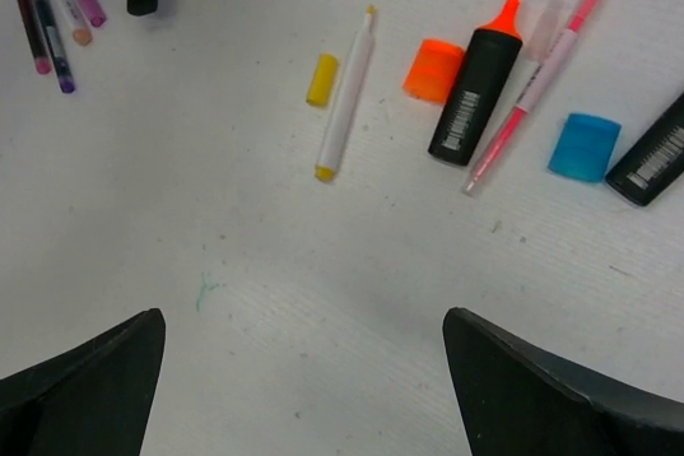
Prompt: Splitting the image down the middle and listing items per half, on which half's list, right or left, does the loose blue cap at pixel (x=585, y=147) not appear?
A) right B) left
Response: B

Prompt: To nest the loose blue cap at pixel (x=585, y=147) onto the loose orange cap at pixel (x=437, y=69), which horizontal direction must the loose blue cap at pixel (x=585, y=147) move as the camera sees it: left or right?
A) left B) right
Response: A

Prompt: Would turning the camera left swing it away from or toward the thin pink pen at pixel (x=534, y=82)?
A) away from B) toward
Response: A

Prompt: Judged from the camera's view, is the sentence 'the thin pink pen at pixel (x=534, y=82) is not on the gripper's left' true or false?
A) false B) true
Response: B

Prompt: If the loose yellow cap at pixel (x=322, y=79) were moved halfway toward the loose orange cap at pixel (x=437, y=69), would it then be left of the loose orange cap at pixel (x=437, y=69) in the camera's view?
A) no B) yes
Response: B

